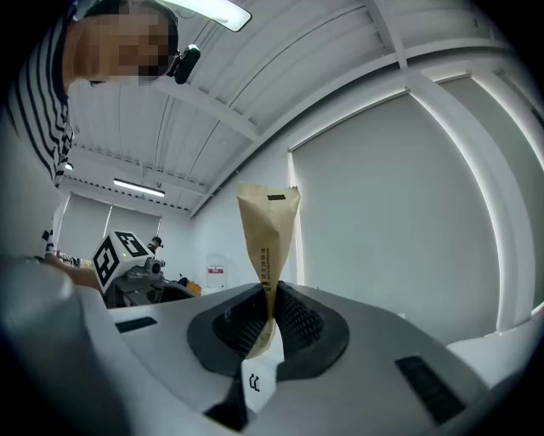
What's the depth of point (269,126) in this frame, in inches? 52.9 inches
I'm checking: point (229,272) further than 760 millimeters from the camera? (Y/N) Y
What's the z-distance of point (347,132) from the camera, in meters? 1.026 meters
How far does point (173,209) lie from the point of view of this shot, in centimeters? 320.5 centimeters
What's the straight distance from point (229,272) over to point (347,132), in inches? 83.1 inches
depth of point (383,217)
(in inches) 28.9 inches
